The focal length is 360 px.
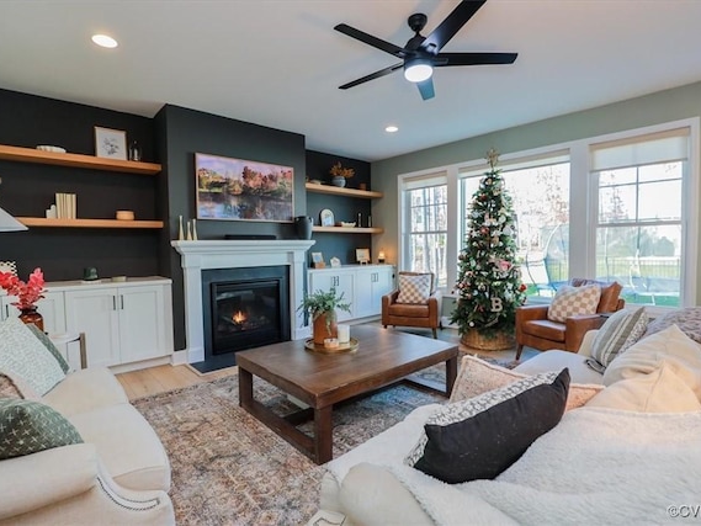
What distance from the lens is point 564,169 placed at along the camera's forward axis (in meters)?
4.37

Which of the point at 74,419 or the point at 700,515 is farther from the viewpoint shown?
the point at 74,419

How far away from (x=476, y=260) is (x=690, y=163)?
215 centimetres

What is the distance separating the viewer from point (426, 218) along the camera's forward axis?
19.2 feet

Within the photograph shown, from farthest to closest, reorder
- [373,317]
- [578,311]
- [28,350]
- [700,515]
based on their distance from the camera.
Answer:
[373,317]
[578,311]
[28,350]
[700,515]

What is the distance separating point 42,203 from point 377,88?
3.45 meters

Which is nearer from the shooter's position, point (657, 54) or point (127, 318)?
point (657, 54)

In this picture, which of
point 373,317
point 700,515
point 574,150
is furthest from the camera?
point 373,317

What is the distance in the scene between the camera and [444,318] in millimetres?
5499

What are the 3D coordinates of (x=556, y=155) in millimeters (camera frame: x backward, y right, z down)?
(-4336, 2446, -1275)

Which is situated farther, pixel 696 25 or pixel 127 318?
pixel 127 318

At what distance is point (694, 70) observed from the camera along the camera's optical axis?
10.3ft

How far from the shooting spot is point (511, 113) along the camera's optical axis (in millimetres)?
4163

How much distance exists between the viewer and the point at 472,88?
11.2 ft

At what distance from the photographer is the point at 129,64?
2879 millimetres

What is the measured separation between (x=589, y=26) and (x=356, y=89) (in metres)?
1.82

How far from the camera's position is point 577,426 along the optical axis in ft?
2.96

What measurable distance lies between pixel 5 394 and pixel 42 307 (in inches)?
93.9

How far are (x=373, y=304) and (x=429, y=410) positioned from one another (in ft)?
14.7

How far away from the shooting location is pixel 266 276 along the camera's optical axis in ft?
14.8

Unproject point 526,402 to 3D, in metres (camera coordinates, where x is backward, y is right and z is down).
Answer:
(-0.95, 0.46, 0.36)

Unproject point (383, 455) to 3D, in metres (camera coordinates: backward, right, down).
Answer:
(-1.15, 0.10, 0.61)

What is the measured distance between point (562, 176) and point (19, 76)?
555cm
